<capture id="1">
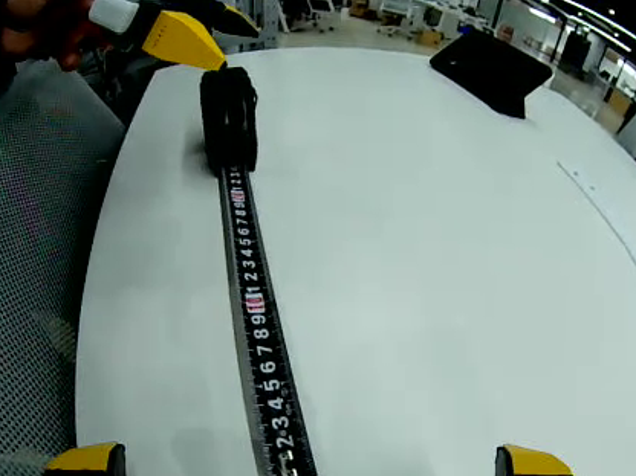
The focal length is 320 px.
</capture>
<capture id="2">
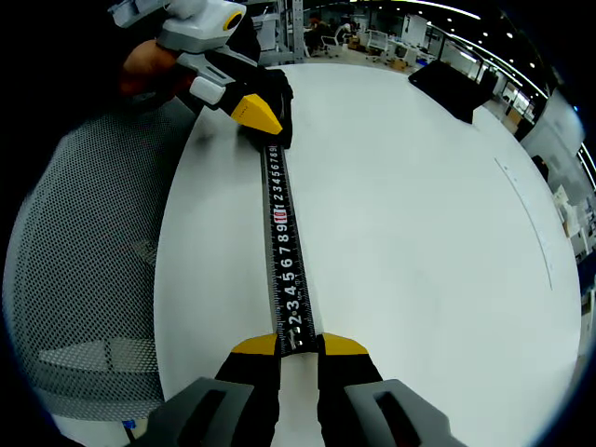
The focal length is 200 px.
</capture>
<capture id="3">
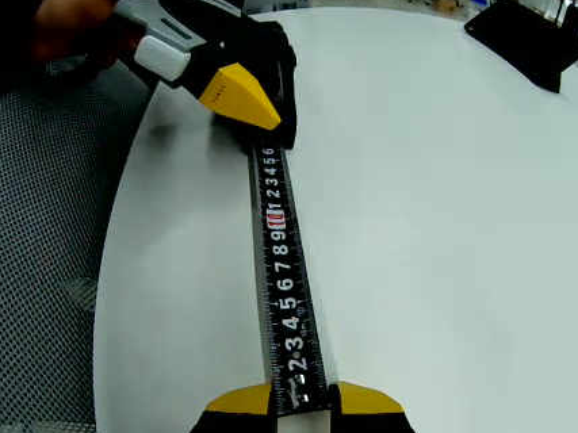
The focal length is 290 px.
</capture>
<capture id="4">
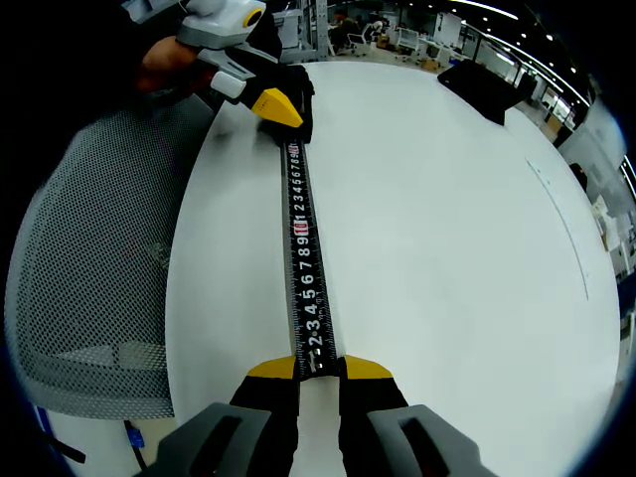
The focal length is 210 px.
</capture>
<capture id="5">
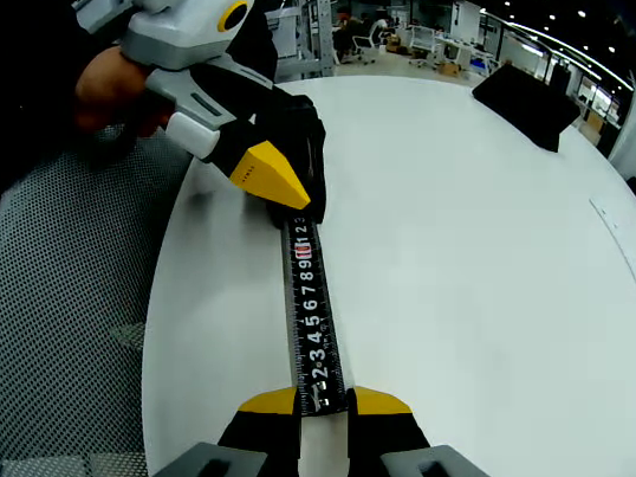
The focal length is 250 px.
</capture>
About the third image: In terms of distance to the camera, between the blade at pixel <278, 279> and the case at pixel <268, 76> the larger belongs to the case.
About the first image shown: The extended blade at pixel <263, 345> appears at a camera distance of 16.7 centimeters.
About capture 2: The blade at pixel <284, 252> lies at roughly 13.6 centimeters from the camera.
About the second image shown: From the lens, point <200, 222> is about 16.5 centimeters away.
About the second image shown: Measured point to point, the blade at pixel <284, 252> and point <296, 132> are 15.8 centimeters apart.
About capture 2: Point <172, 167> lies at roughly 23.1 centimeters from the camera.
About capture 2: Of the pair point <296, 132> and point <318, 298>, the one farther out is point <296, 132>.
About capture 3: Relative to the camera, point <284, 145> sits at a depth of 19.8 centimeters.
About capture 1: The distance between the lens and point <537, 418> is 14.5 centimeters.
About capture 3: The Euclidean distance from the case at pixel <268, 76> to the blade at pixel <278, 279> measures 13.8 centimeters.
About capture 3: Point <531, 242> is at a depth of 14.4 centimeters.
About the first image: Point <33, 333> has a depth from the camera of 14.7 centimeters.
